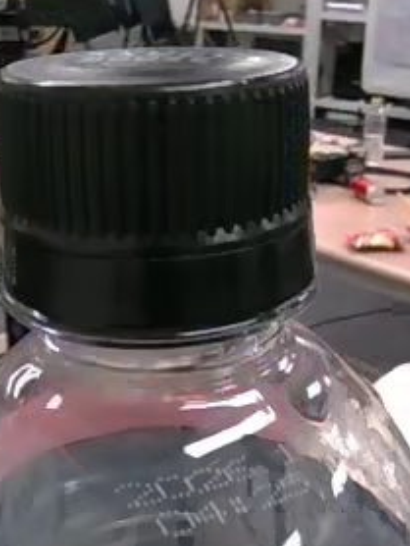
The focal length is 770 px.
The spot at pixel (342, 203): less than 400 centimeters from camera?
Yep.
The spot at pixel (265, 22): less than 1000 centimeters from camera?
Yep.
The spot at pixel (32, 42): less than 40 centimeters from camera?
Nope.
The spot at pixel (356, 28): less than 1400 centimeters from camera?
Yep.
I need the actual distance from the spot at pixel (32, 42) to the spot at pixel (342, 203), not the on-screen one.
Somewhere around 135.2 centimeters.
